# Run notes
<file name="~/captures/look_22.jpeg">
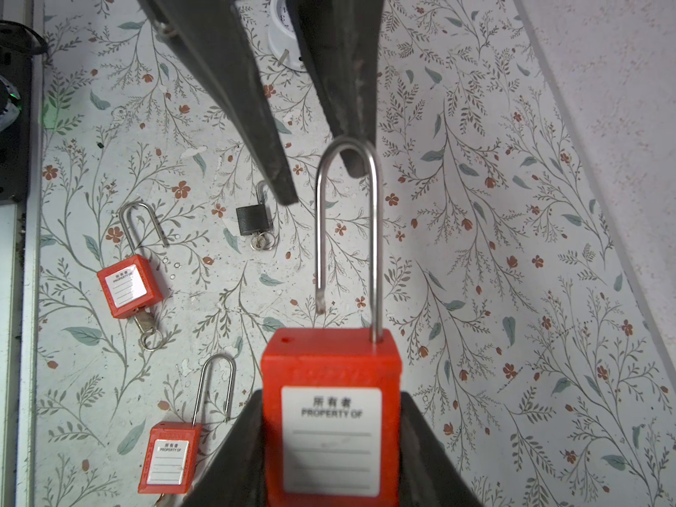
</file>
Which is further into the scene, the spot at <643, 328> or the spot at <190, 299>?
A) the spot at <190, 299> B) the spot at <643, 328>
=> B) the spot at <643, 328>
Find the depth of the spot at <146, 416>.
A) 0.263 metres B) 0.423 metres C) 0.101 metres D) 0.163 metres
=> A) 0.263 metres
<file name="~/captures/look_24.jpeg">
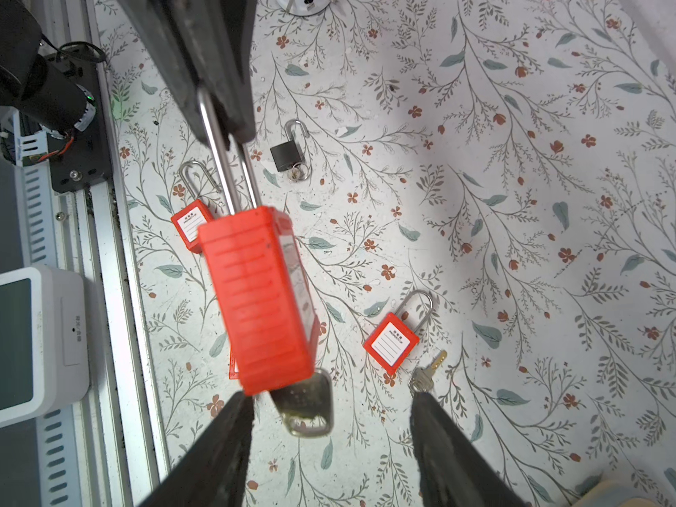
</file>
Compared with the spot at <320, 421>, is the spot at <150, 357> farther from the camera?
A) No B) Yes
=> B) Yes
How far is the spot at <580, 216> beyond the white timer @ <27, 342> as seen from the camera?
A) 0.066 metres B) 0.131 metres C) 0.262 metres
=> A) 0.066 metres
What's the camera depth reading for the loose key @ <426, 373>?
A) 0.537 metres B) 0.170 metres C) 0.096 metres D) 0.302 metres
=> D) 0.302 metres
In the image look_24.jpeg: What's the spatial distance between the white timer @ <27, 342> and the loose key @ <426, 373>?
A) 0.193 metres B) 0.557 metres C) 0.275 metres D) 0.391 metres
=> D) 0.391 metres
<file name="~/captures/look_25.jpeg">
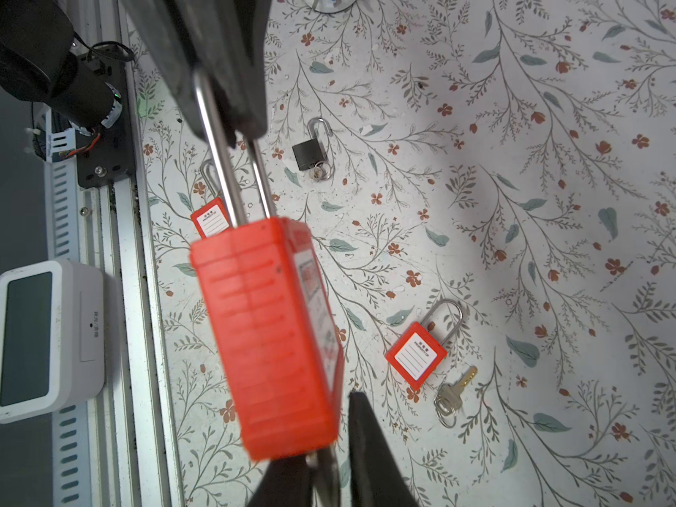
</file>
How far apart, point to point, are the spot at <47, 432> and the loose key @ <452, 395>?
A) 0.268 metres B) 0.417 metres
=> B) 0.417 metres
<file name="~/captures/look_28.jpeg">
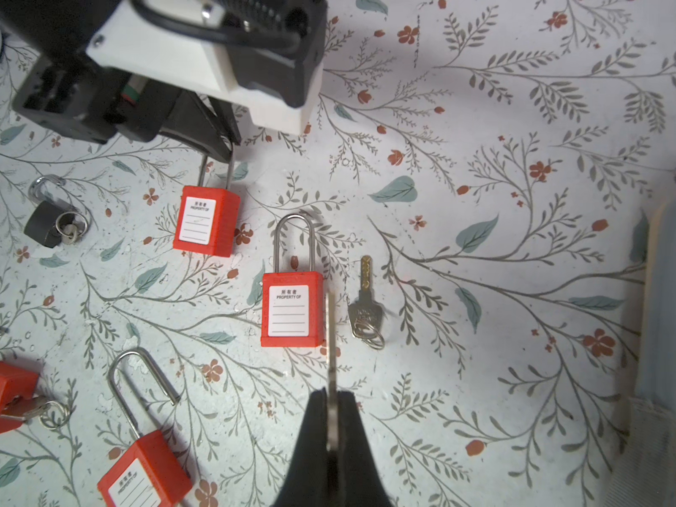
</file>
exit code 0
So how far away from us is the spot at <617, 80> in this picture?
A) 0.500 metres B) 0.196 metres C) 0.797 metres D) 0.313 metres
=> B) 0.196 metres
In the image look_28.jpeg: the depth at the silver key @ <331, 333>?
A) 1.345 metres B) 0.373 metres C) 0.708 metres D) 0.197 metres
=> D) 0.197 metres
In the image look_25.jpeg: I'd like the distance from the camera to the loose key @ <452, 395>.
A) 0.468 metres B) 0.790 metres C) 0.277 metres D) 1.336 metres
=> C) 0.277 metres
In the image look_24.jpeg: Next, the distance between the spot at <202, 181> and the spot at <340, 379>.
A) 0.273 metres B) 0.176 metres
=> A) 0.273 metres
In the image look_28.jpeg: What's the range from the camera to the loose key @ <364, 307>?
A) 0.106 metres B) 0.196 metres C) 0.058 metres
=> B) 0.196 metres
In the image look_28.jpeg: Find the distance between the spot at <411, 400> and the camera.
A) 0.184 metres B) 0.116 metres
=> A) 0.184 metres
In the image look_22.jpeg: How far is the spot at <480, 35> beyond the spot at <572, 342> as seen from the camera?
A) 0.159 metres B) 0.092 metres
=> B) 0.092 metres
